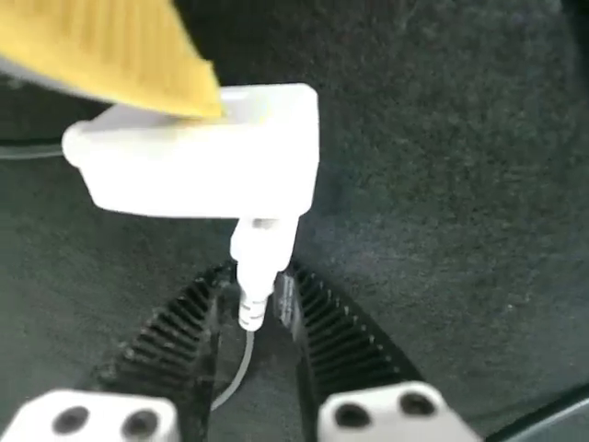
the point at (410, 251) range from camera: 125 mm
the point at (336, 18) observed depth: 98 mm
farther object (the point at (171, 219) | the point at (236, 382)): The point at (236, 382)
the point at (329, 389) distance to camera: 84 mm
